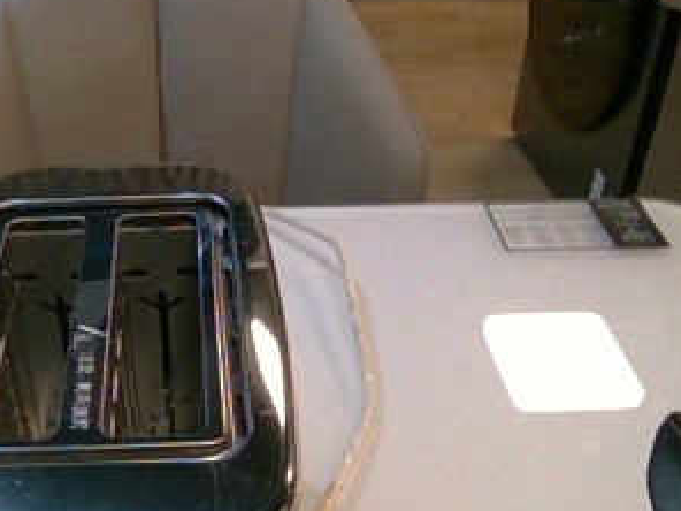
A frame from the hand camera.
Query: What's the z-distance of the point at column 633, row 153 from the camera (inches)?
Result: 74.2 inches
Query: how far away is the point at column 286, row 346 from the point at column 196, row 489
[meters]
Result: 0.088 meters
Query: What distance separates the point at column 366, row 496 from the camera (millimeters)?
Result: 543 millimeters
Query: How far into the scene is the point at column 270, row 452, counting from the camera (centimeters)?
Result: 30.5 centimeters
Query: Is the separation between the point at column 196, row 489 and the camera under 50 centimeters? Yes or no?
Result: yes
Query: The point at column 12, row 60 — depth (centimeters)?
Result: 84.5 centimeters
